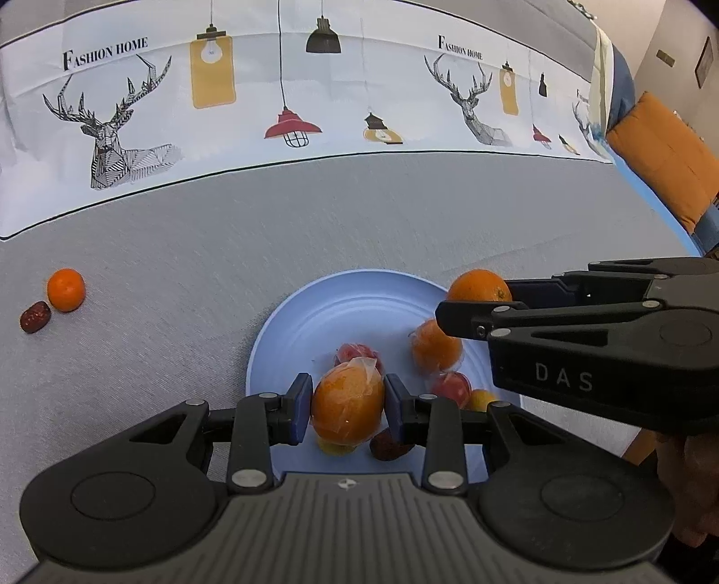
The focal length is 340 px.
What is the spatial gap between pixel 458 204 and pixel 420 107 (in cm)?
24.0

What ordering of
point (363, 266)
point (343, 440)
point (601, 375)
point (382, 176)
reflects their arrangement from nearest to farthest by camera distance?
point (601, 375) < point (343, 440) < point (363, 266) < point (382, 176)

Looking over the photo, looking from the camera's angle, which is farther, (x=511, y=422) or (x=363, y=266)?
(x=363, y=266)

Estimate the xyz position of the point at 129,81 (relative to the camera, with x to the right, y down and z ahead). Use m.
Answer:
(-0.299, -0.295, 0.303)

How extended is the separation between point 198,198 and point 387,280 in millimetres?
220

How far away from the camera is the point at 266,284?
0.909ft

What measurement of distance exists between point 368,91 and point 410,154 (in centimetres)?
13.4

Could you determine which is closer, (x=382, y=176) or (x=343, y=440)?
(x=343, y=440)

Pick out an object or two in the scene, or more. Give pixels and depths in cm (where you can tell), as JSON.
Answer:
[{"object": "dark date", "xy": [388, 444]}, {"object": "light blue plate", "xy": [314, 324], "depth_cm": 25.2}, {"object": "orange cushion", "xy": [661, 157]}, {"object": "plastic-wrapped orange", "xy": [348, 415], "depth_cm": 12.3}, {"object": "small tangerine", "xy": [66, 289], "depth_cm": 20.1}]

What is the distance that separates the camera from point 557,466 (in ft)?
0.175

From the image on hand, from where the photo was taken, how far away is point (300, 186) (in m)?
0.361

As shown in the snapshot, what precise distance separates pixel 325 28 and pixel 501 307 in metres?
0.496

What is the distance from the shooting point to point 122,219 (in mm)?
285

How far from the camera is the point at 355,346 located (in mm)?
225

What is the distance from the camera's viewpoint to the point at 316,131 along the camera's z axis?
426 millimetres

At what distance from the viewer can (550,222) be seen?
440mm

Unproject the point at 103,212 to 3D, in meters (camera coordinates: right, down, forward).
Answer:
(-0.272, -0.096, 0.285)

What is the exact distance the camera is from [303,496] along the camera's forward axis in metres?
0.055
